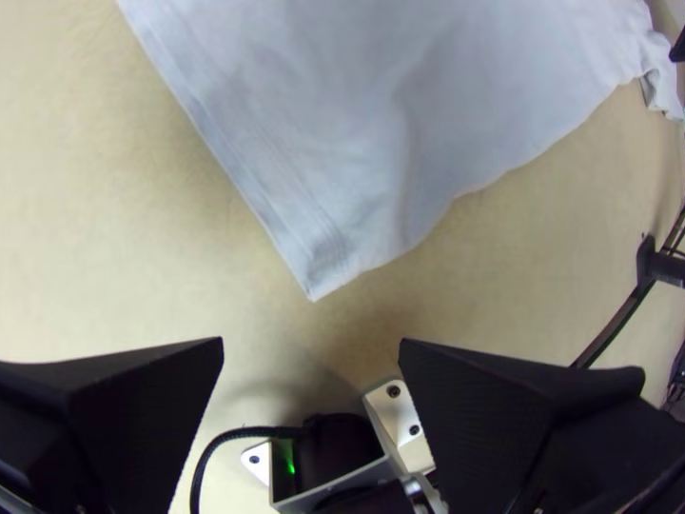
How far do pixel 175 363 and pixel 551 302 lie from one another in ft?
0.790

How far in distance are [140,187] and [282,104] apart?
8.4 cm

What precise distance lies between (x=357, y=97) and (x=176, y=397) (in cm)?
15.6

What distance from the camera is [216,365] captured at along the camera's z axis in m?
0.099

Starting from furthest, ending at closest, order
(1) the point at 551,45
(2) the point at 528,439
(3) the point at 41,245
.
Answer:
(1) the point at 551,45, (3) the point at 41,245, (2) the point at 528,439

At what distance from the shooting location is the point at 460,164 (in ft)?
0.576

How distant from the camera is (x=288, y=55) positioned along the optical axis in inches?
5.77

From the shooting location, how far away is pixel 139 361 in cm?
6.0

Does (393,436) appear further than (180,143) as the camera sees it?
Yes

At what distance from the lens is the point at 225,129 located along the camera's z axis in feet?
0.483

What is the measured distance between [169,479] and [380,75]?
0.195 metres

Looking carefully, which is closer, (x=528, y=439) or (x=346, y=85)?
(x=528, y=439)

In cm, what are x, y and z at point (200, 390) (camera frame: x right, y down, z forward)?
(-4.2, 4.1, 8.7)

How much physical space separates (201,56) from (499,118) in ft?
0.580

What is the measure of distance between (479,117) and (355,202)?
0.095 metres

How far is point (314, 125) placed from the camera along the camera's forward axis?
0.156 m

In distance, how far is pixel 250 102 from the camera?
14.7 centimetres

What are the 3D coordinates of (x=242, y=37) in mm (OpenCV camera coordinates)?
(-50, -117, 139)

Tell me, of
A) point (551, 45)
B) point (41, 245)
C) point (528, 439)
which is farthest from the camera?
point (551, 45)

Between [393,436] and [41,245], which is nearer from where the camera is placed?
[41,245]

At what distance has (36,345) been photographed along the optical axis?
0.454 ft

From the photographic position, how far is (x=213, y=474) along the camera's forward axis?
177mm

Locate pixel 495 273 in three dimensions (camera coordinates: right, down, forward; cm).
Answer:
(9.7, 1.0, 19.2)
